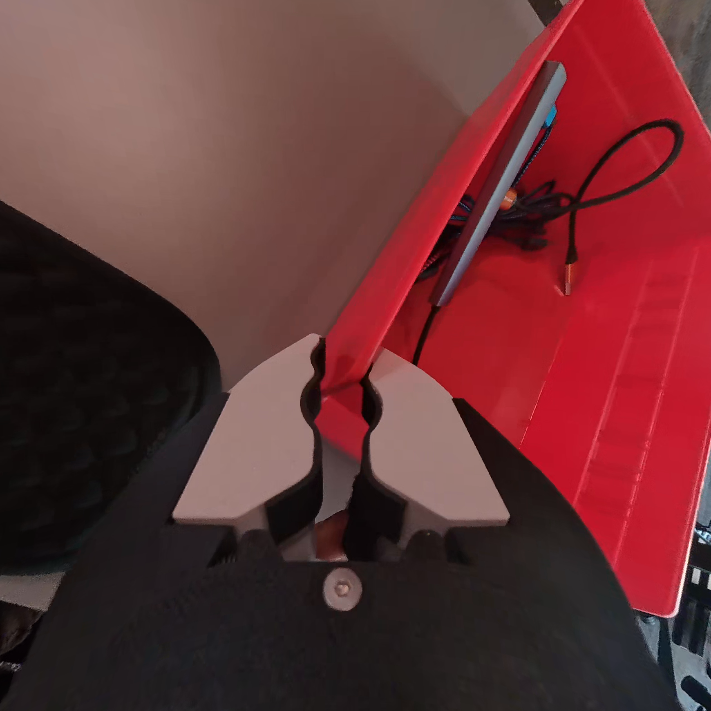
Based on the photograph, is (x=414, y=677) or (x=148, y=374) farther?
(x=148, y=374)

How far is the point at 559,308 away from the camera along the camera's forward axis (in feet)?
1.02

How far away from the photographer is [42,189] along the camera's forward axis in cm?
14.4

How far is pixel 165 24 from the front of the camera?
17.4 cm

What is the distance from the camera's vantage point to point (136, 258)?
0.524ft

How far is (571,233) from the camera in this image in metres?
0.29

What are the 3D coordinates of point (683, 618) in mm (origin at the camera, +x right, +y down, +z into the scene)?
(1701, 1372, 1757)

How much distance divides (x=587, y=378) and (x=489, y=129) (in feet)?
0.72

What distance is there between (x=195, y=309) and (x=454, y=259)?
5.64 inches

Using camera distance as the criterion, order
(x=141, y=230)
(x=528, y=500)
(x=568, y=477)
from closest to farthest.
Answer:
(x=528, y=500), (x=141, y=230), (x=568, y=477)

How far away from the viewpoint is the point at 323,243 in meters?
0.21

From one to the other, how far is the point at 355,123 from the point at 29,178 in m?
0.18

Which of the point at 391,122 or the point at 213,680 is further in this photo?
the point at 391,122

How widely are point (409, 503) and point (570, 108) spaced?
30.1 centimetres

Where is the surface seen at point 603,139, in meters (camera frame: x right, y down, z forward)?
(0.177, -0.154, 0.248)

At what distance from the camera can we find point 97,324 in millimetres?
135

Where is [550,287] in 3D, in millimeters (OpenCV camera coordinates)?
(175, -61, 307)

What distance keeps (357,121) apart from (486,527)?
252mm

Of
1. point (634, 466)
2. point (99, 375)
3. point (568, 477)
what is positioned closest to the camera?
point (99, 375)

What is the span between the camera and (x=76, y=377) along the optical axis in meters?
0.13

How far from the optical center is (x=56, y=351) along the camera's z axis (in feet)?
0.42

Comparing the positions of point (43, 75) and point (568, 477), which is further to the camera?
point (568, 477)

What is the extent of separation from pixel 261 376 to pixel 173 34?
20.4 centimetres
